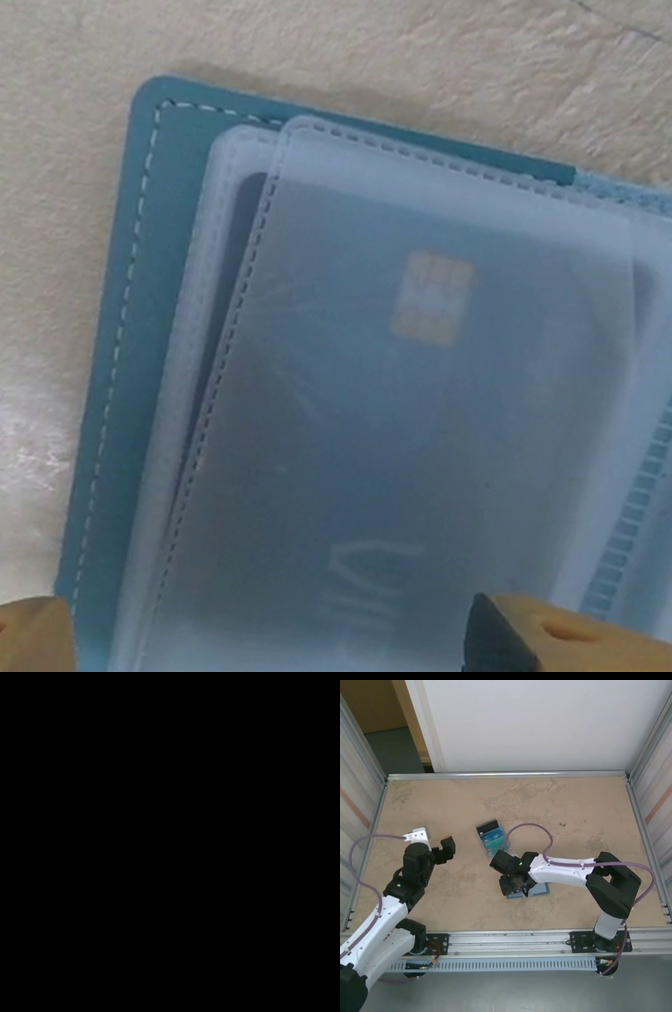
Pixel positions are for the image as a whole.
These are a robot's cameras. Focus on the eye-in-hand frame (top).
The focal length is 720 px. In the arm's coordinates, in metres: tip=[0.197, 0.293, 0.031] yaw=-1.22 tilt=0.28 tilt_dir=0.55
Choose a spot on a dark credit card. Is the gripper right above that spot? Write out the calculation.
Dark credit card: pixel (418, 467)
Going straight down, the gripper lands at: (277, 590)
Offset right in the picture ~ 0.019 m
Offset up in the picture ~ 0.020 m
Picture right, in the arm's axes = (cos(yaw), sin(yaw)) = (cos(-1.22), sin(-1.22)) = (0.344, -0.939)
Picture up, in the arm's axes = (-sin(yaw), cos(yaw)) = (0.939, 0.344)
Move = offset right * picture right + offset up * picture up = 0.019 * (0.344, -0.939) + 0.020 * (0.939, 0.344) = (0.025, -0.011) m
Target = tip + move = (0.197, 0.293) + (0.025, -0.011) = (0.222, 0.282) m
Length of the move = sqrt(0.025**2 + (-0.011)**2) = 0.027 m
Lined up (within 0.02 m)? 0.027 >= 0.02, so no
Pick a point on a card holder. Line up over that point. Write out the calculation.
Card holder: pixel (113, 396)
Going straight down, the gripper lands at: (277, 590)
Offset right in the picture ~ -0.024 m
Offset up in the picture ~ 0.028 m
Picture right, in the arm's axes = (cos(yaw), sin(yaw)) = (cos(-1.22), sin(-1.22)) = (0.344, -0.939)
Picture up, in the arm's axes = (-sin(yaw), cos(yaw)) = (0.939, 0.344)
Move = offset right * picture right + offset up * picture up = -0.024 * (0.344, -0.939) + 0.028 * (0.939, 0.344) = (0.018, 0.032) m
Target = tip + move = (0.197, 0.293) + (0.018, 0.032) = (0.215, 0.325) m
Length of the move = sqrt(0.018**2 + 0.032**2) = 0.037 m
Lined up before the move (within 0.02 m)? 0.037 >= 0.02, so no
